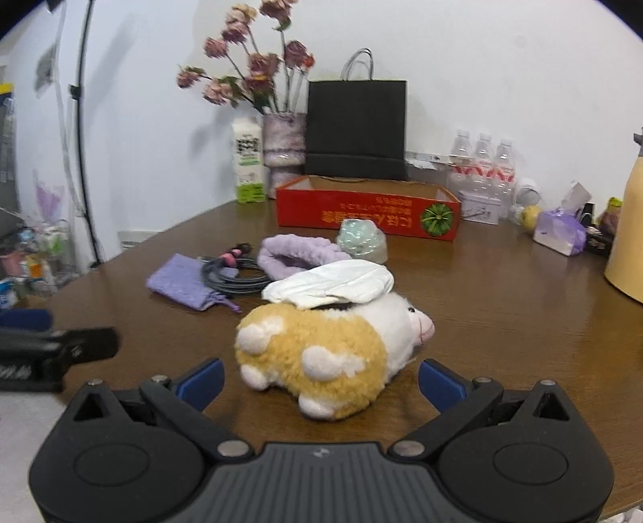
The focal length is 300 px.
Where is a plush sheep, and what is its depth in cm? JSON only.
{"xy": [333, 358], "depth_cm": 15.5}
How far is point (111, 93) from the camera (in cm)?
85.6
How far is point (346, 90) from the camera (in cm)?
62.0
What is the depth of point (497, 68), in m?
0.549
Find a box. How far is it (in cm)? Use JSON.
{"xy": [418, 209], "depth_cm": 48.1}
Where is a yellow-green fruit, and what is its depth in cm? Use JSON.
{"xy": [530, 213], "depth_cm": 56.3}
